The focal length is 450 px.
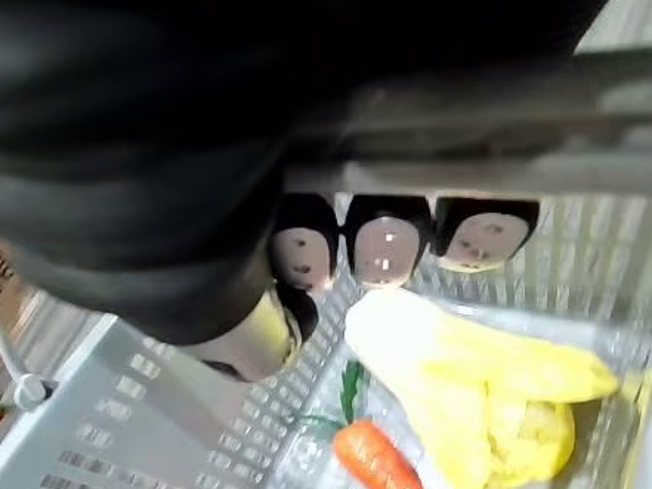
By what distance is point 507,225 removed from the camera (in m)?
0.093

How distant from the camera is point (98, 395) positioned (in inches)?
8.49

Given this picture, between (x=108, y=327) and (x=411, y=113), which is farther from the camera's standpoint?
(x=108, y=327)

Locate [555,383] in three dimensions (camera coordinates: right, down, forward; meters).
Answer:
(0.128, 0.078, 0.248)

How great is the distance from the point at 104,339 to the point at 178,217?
7.44 inches

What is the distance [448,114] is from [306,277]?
50 mm

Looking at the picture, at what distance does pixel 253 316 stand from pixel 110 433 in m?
0.189

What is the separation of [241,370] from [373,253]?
0.131ft

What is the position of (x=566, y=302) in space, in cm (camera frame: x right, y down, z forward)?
(14.7, 3.6, 27.8)

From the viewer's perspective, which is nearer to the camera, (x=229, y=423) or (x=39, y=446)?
(x=39, y=446)

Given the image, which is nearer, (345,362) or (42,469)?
(42,469)

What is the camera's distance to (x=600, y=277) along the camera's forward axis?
254 mm

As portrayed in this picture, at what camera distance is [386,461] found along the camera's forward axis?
288 millimetres

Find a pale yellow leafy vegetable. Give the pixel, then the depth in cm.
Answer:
[490,389], 27.4 cm

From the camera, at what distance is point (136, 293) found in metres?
0.067

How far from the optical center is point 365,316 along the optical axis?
0.307 m

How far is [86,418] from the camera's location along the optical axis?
212 millimetres

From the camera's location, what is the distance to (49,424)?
0.652ft
